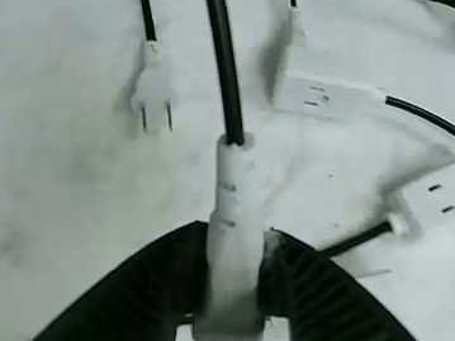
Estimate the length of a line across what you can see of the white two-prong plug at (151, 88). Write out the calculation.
True size ≈ 1.9 cm
Edges: (134, 88), (173, 88)
Size in pixels = 173 − 134 = 39 px
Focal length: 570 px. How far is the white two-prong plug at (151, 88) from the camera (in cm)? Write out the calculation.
Depth = focal length × true size ÷ size in pixels = 570 × 1.9 ÷ 39 = 27.8 cm
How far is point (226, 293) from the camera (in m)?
0.123
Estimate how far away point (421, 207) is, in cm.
27.7
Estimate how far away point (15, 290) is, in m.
0.252
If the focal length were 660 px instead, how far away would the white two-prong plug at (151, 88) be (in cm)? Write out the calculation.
Depth = focal length × true size ÷ size in pixels = 660 × 1.9 ÷ 39 = 32.2 cm
